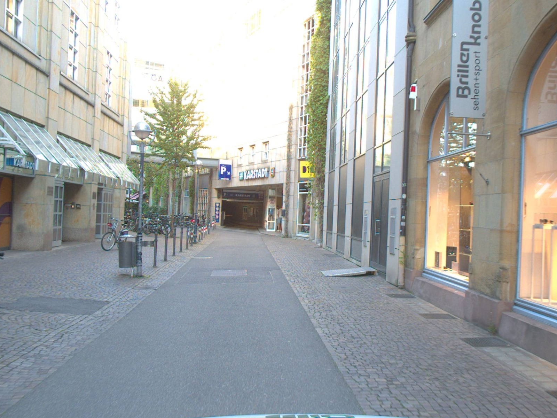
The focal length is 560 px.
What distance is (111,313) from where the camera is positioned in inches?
346

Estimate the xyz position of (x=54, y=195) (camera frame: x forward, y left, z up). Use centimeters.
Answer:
(1899, 757, 45)

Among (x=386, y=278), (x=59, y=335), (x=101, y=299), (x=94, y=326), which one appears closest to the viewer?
(x=59, y=335)

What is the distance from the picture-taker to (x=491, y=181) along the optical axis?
7.72 m

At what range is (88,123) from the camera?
2290 cm

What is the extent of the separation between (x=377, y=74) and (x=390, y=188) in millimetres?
3658

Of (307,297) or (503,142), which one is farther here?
(307,297)

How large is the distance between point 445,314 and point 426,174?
3.33 metres

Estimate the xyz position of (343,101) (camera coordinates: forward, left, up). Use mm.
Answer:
(20828, -2426, 3804)

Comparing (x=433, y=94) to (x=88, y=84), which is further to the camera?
(x=88, y=84)

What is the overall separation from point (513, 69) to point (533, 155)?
1.10 metres

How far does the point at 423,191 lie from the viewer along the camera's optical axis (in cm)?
1111

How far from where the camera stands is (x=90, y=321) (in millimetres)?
7981

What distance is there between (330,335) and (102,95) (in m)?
21.4

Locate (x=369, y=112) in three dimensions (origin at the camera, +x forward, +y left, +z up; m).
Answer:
(15.61, -2.52, 2.55)

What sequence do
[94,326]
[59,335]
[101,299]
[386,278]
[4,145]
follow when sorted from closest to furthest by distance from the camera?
[59,335]
[94,326]
[101,299]
[386,278]
[4,145]

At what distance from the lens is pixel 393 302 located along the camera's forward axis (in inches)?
382

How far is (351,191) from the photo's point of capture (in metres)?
17.9

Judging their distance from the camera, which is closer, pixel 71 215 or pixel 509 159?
pixel 509 159

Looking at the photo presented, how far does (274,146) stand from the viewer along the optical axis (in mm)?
37058

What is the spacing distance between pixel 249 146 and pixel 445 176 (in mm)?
30697

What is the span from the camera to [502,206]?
739 centimetres

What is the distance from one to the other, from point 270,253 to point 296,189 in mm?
13868
